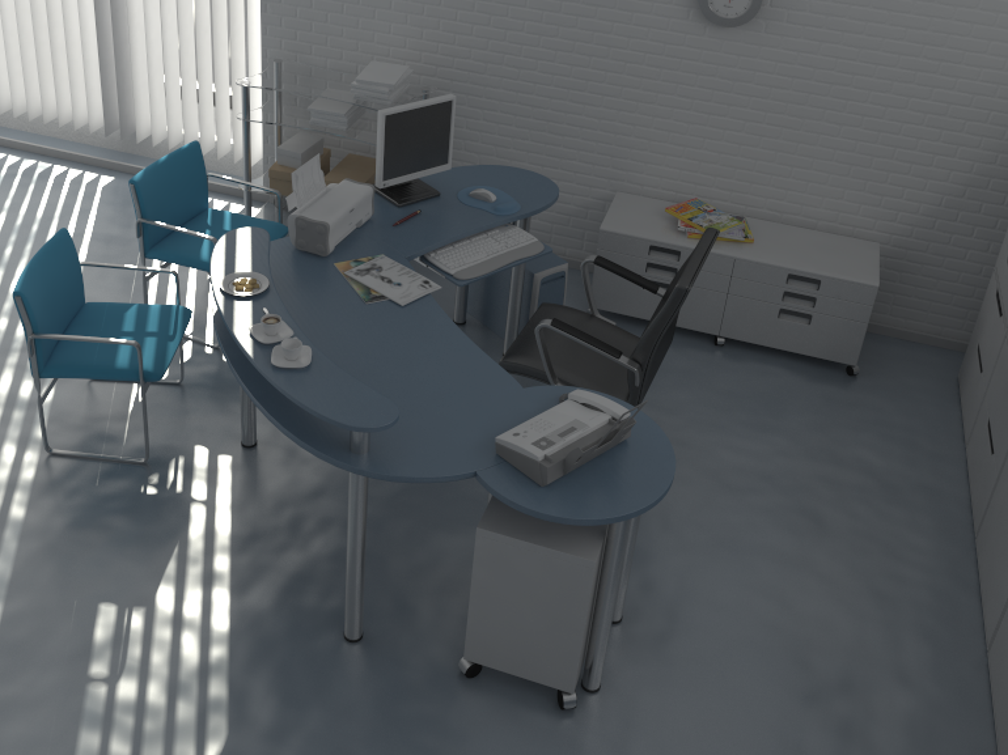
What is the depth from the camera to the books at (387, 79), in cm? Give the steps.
Edges: (358, 74), (408, 79)
Actual size across the line of sight ≈ 23.8 cm
Apparent size = √((408 - 358)² + (79 - 74)²) = 50 px
Focal length ≈ 1160 px
Distance from the camera = focal length × actual size / apparent size = 1160 × 23.8 / 50 = 552.2 cm
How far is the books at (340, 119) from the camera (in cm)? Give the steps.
Edges: (309, 120), (362, 114)
Actual size across the line of sight ≈ 26.1 cm
Apparent size = √((362 - 309)² + (120 - 114)²) = 53 px
Distance from the camera = focal length × actual size / apparent size = 1160 × 26.1 / 53 = 571.2 cm
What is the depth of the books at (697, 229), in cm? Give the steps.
Edges: (677, 226), (752, 231)
Actual size across the line of sight ≈ 34.4 cm
Apparent size = √((752 - 677)² + (231 - 226)²) = 75 px
Distance from the camera = focal length × actual size / apparent size = 1160 × 34.4 / 75 = 532.1 cm
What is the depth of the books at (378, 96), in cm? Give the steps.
Edges: (352, 89), (408, 90)
Actual size across the line of sight ≈ 27.2 cm
Apparent size = √((408 - 352)² + (90 - 89)²) = 56 px
Distance from the camera = focal length × actual size / apparent size = 1160 × 27.2 / 56 = 563.4 cm
